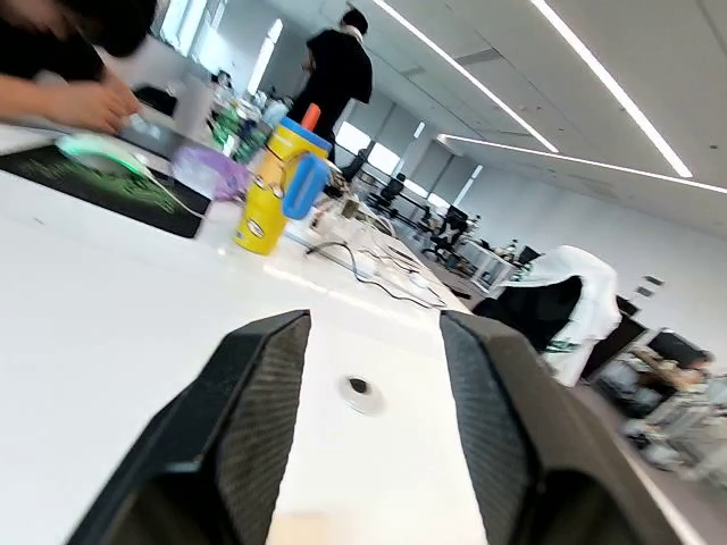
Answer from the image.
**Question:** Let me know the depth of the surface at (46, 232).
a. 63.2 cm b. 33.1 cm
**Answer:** b. 33.1 cm

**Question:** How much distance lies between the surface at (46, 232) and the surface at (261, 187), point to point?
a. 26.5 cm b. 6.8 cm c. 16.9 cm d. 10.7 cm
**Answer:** a. 26.5 cm

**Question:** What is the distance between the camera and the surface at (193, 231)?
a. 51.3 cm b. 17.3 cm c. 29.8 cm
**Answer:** a. 51.3 cm

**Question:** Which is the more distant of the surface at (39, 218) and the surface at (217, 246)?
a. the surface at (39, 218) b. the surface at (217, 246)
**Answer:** b. the surface at (217, 246)

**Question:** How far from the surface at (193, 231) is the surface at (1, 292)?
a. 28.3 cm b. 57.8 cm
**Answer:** a. 28.3 cm

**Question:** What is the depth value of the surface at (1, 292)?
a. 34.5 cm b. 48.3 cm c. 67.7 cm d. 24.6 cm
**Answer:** d. 24.6 cm

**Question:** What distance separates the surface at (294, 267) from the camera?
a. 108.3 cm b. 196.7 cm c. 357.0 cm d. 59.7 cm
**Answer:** d. 59.7 cm

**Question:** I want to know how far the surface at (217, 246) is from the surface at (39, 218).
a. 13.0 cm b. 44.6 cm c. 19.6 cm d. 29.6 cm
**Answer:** c. 19.6 cm

